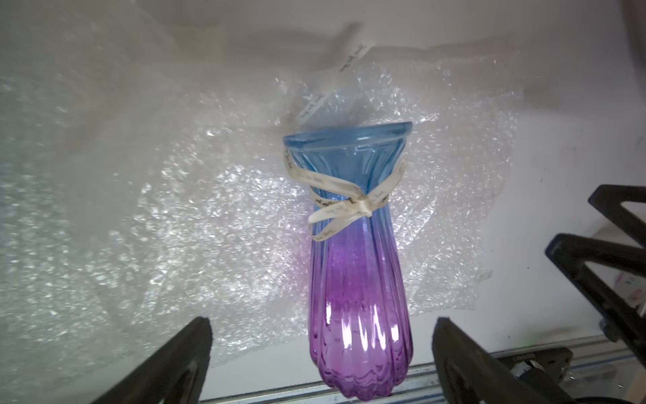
The straight-line distance between the gripper tips and the bubble wrap located at [153, 208] is 20.1 cm.
